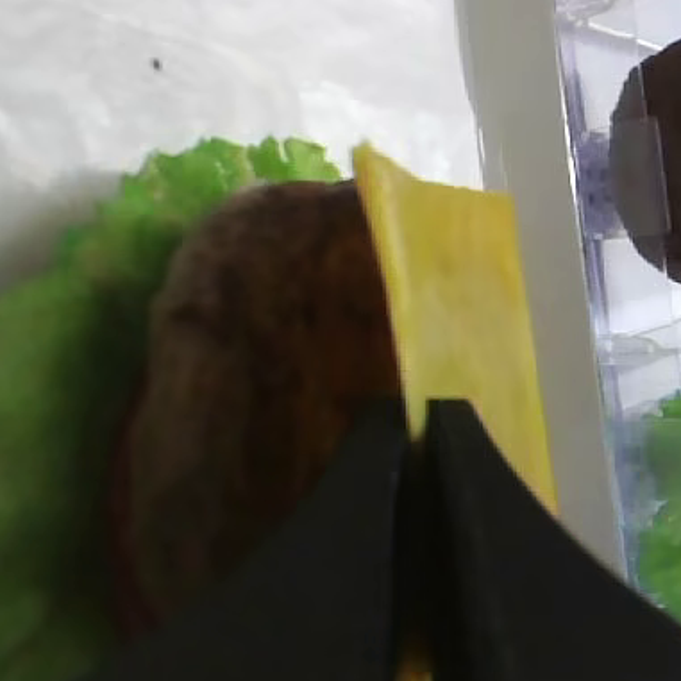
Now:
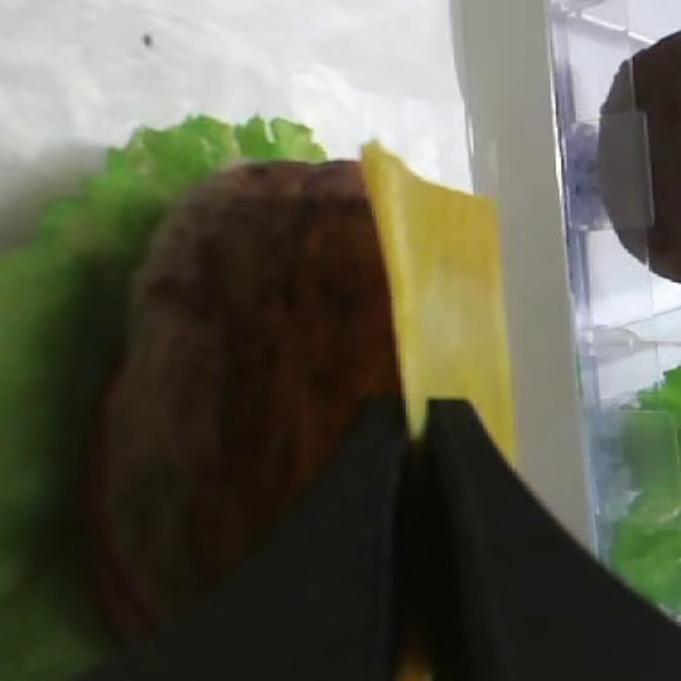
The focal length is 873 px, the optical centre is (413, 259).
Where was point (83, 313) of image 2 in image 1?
[100, 342]
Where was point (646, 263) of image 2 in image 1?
[663, 270]
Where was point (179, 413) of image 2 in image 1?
[202, 442]
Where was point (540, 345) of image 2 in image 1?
[560, 358]
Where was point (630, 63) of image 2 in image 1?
[639, 70]
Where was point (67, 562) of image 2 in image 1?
[91, 597]
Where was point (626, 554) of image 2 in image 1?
[653, 565]
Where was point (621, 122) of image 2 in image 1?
[632, 129]
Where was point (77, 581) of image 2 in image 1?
[102, 617]
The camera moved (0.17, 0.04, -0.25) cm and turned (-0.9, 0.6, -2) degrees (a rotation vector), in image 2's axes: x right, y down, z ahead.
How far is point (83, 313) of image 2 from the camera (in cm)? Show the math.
In image 1: (100, 342)
Lens distortion: small
Corrected for the turn = (100, 342) rotated by (0.9, -0.6, 2) degrees = (88, 317)
Parallax in x = 88 - 83 = 5 px, too small to triangulate
Depth by eye ~ 13.1 cm
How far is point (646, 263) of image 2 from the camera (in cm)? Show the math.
In image 1: (663, 270)
Lens distortion: small
Corrected for the turn = (663, 270) rotated by (0.9, -0.6, 2) degrees = (653, 265)
Parallax in x = 653 - 646 = 7 px, too small to triangulate
Depth by eye ~ 30.3 cm
